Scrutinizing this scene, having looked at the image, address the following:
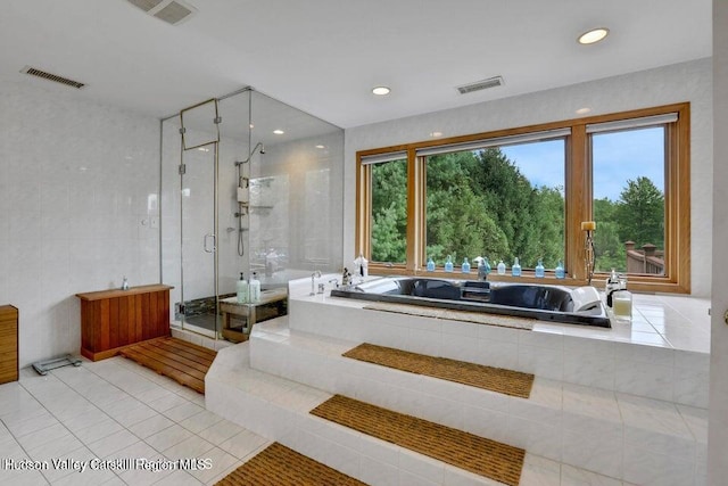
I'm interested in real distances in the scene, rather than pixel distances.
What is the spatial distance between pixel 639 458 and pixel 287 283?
2801mm

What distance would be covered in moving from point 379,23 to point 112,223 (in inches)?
126

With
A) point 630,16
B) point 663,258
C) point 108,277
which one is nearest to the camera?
point 630,16

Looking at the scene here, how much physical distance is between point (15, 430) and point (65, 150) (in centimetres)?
236

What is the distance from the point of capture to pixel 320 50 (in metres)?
2.42

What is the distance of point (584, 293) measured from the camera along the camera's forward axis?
8.20 feet

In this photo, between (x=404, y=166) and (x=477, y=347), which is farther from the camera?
(x=404, y=166)

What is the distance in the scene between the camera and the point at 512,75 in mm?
2783

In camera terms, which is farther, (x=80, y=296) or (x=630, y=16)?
(x=80, y=296)

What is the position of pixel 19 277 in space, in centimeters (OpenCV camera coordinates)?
(-292, 29, 292)

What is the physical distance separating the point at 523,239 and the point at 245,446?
9.66ft

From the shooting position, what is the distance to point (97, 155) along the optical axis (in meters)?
3.39

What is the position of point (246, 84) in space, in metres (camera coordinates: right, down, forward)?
(-1.01, -1.36, 2.97)

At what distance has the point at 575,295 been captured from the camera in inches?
102

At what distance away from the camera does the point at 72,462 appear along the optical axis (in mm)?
1807

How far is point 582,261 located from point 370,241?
218cm

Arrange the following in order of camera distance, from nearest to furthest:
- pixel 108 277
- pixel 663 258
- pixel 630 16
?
pixel 630 16
pixel 663 258
pixel 108 277

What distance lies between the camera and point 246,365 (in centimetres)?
258

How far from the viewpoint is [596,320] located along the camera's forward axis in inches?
76.4

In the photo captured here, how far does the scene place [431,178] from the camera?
3869 millimetres

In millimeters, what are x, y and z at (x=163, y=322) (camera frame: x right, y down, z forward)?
(-2128, 844, 3654)

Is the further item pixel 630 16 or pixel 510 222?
pixel 510 222

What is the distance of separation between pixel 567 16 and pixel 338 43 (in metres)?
1.40
